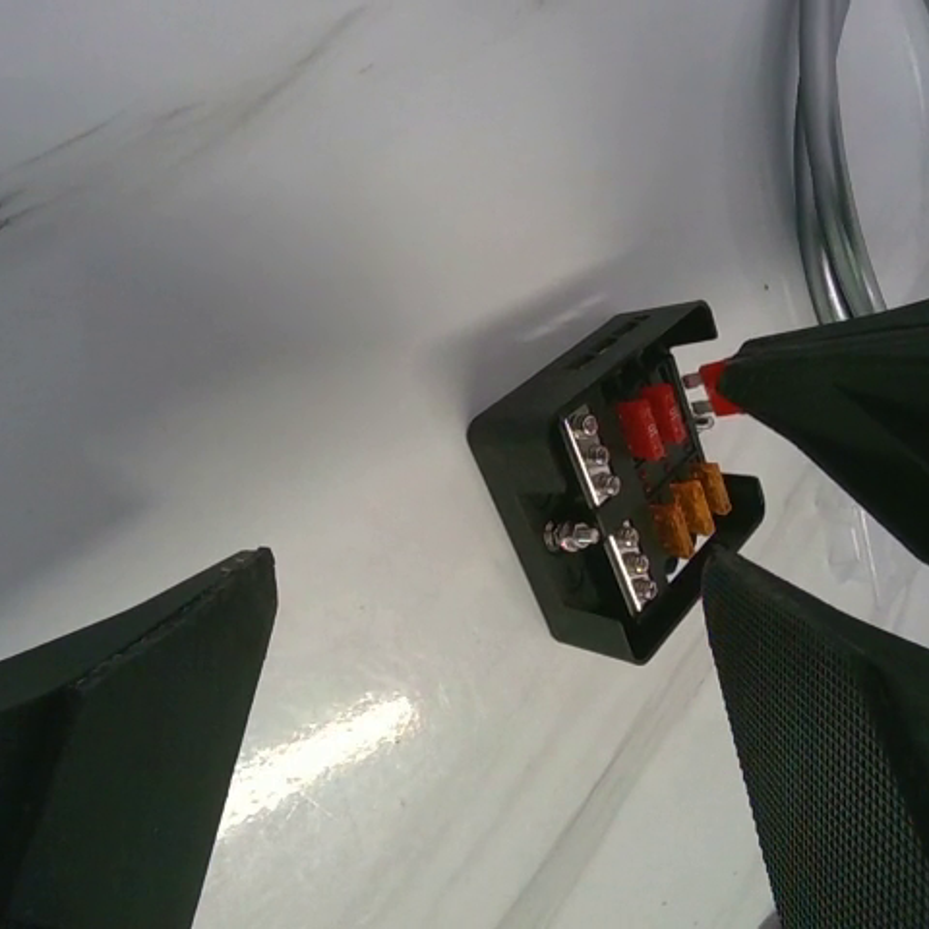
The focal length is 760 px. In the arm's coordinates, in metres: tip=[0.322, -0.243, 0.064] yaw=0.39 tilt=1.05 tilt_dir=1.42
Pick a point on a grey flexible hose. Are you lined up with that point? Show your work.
Grey flexible hose: at (842, 281)
Where the gripper would land, going straight down: (314, 533)
Offset right in the image ≈ 0.255 m
Offset up in the image ≈ 0.094 m
Image right, in the arm's axes = (cos(yaw), sin(yaw)) = (cos(0.39), sin(0.39)) = (0.925, 0.380)
Image up, in the arm's axes = (-sin(yaw), cos(yaw)) = (-0.380, 0.925)
Move = offset right * image right + offset up * image up = 0.255 * (0.925, 0.380) + 0.094 * (-0.380, 0.925) = (0.200, 0.184) m
New position = tip + move = (0.322, -0.243) + (0.200, 0.184) = (0.522, -0.059) m
Length of the move = sqrt(0.200^2 + 0.184^2) = 0.272 m
Lined up (within 0.02 m)? 0.272 >= 0.02, so no
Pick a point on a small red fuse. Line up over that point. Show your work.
Small red fuse: at (639, 426)
Where the gripper would land, going straight down: (314, 533)
Offset right in the image ≈ 0.090 m
Offset up in the image ≈ 0.027 m
Image right, in the arm's axes = (cos(yaw), sin(yaw)) = (cos(0.39), sin(0.39)) = (0.925, 0.380)
Image up, in the arm's axes = (-sin(yaw), cos(yaw)) = (-0.380, 0.925)
Move = offset right * image right + offset up * image up = 0.090 * (0.925, 0.380) + 0.027 * (-0.380, 0.925) = (0.073, 0.059) m
New position = tip + move = (0.322, -0.243) + (0.073, 0.059) = (0.395, -0.184) m
Length of the move = sqrt(0.073^2 + 0.059^2) = 0.094 m
Lined up to begin with (within 0.02 m)? 0.094 >= 0.02, so no
